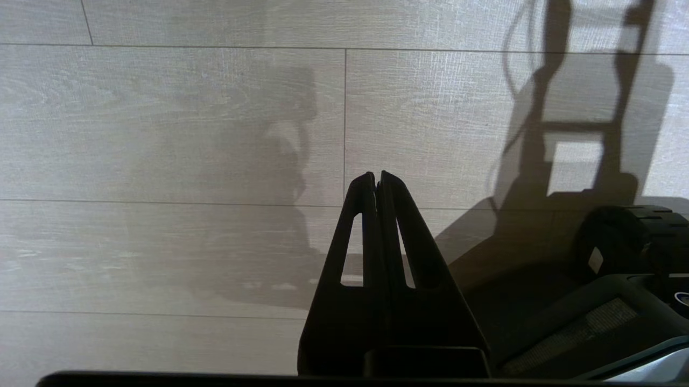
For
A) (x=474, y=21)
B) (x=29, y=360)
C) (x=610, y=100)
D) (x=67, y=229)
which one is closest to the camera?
(x=474, y=21)

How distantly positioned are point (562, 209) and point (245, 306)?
47.5 cm

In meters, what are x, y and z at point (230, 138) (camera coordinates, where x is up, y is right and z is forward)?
(0.072, -0.144, 0.436)

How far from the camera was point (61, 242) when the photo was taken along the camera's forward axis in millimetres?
509

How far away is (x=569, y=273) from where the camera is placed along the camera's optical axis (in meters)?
0.471

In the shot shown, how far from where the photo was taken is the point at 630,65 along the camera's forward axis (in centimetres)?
39.0

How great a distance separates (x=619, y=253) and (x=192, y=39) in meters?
0.535

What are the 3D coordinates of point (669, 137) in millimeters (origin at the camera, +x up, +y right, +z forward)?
(71, 387, 421)

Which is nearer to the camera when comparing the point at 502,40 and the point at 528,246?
the point at 502,40

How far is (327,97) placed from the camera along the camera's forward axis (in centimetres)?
41.3

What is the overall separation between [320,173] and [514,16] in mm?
279

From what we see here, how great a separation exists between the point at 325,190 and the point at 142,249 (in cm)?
28.8

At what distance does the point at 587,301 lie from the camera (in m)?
0.307

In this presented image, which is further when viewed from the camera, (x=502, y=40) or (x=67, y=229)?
(x=67, y=229)

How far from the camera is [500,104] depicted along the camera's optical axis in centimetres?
41.2

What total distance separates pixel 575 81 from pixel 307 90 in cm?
30.7

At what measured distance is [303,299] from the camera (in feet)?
1.755

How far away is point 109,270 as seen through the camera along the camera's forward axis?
527 millimetres

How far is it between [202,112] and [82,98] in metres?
0.146

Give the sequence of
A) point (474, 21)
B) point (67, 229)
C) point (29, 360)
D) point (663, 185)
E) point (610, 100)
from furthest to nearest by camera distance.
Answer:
point (29, 360) → point (67, 229) → point (663, 185) → point (610, 100) → point (474, 21)

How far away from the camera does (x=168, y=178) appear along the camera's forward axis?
0.461 metres

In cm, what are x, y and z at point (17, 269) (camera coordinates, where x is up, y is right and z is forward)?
(-11.1, -50.4, 53.2)

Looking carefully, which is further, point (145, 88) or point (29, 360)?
point (29, 360)
